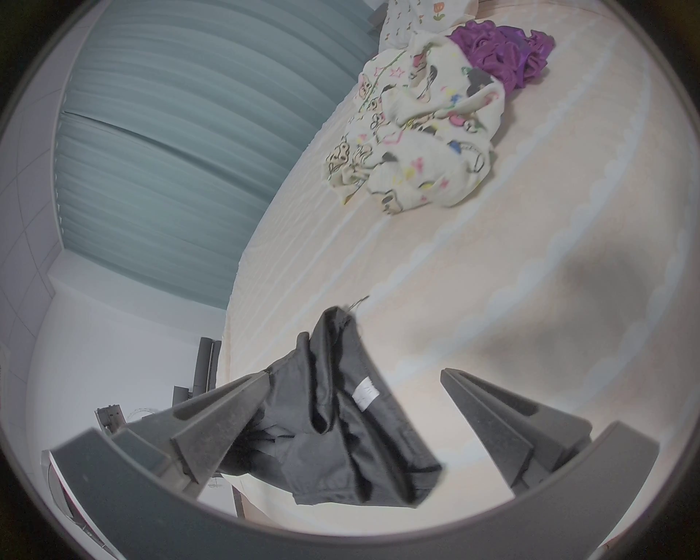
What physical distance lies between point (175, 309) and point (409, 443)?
274.7 centimetres

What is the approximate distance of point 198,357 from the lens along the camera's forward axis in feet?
5.681

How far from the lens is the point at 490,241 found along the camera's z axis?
12.3 cm

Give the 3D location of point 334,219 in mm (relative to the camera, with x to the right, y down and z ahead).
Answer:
(-27, -110, 330)

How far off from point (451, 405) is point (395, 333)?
76 mm

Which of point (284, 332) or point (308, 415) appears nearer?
point (308, 415)

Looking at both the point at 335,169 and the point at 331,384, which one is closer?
the point at 331,384

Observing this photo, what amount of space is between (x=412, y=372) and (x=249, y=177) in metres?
1.623

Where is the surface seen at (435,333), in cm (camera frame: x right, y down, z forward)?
(6.7, 4.1, 13.7)

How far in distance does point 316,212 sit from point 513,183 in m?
0.370

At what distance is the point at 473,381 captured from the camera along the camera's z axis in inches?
2.68

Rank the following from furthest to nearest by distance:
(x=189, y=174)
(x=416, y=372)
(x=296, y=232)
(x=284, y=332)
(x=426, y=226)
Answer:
(x=189, y=174) > (x=296, y=232) > (x=284, y=332) > (x=426, y=226) > (x=416, y=372)

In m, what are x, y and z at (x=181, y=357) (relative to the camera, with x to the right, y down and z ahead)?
(-1.950, 0.885, 1.645)

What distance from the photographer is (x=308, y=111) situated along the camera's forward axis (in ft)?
3.258

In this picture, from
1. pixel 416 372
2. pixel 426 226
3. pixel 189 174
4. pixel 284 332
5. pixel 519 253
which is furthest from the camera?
pixel 189 174

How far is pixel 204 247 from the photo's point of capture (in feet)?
5.172

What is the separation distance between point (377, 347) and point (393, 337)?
0.068 ft

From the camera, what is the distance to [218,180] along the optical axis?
1.178 meters

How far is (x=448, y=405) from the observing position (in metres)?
0.110

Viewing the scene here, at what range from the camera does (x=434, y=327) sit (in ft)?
0.460

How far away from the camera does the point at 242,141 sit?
1031 mm

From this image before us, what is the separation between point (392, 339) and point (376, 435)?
0.280 ft

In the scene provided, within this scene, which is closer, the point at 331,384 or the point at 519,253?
the point at 519,253
